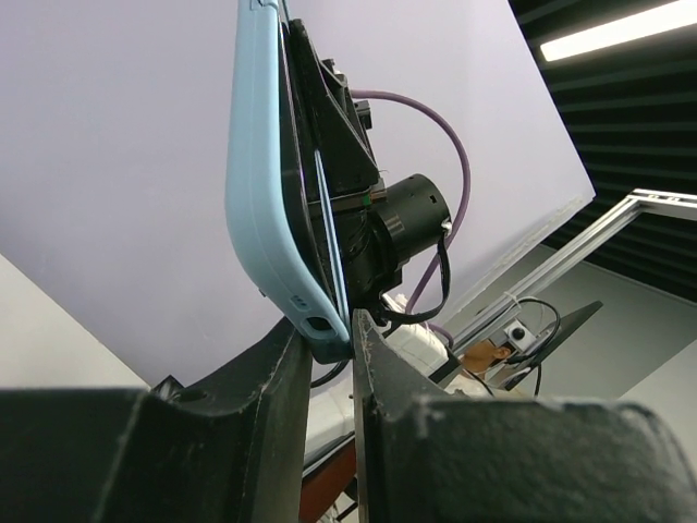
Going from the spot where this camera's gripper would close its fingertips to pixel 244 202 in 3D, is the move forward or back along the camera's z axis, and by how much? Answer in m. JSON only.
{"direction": "back", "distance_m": 0.073}

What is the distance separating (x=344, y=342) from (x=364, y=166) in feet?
0.359

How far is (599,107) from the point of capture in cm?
239.3

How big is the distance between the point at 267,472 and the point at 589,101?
2.914m

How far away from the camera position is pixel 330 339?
0.115 m

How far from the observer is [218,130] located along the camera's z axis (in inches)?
27.66

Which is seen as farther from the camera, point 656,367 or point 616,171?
point 616,171

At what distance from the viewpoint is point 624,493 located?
0.097 feet

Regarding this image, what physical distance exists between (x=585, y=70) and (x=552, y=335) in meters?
2.205

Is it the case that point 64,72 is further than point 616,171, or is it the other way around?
point 616,171

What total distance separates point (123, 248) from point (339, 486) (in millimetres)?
596

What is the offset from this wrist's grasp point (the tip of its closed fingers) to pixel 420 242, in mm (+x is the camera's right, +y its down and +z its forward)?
(60, -35, 168)

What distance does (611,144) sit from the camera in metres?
2.529

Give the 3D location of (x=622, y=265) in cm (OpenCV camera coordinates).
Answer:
(205.8, -0.8, 315.9)

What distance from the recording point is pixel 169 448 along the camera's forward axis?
0.038 m

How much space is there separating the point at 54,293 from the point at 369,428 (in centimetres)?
81.5

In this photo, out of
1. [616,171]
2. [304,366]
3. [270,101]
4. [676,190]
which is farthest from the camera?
[616,171]

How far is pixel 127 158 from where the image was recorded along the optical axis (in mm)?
678

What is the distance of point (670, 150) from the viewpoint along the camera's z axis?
7.185 feet

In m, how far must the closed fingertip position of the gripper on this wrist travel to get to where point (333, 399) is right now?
0.424

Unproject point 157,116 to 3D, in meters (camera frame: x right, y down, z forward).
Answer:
(-0.299, -0.238, 0.674)

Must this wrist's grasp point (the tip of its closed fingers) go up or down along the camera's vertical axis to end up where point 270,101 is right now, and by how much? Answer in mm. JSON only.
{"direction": "up", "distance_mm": 50}

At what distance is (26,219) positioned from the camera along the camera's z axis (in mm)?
663

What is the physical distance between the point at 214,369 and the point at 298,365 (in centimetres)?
76.3

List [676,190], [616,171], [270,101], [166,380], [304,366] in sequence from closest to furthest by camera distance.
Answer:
[270,101] < [304,366] < [166,380] < [676,190] < [616,171]

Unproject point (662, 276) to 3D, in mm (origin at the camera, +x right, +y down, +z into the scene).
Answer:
(2149, 67, 2873)

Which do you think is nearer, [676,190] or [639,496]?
[639,496]
